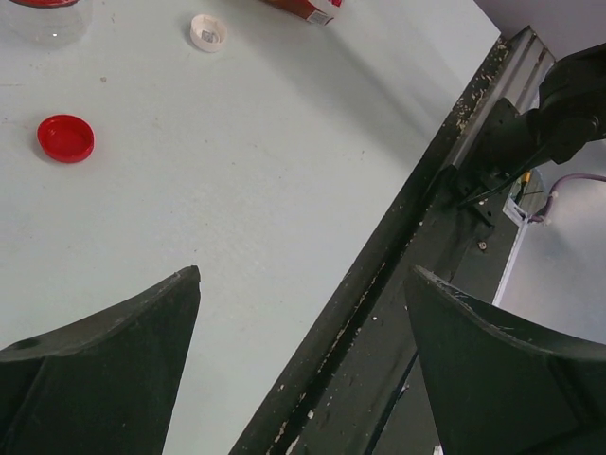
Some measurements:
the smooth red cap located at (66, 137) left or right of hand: left
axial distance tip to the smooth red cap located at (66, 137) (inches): 5.0
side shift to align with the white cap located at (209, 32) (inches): left by 3.3
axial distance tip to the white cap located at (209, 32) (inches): 10.4
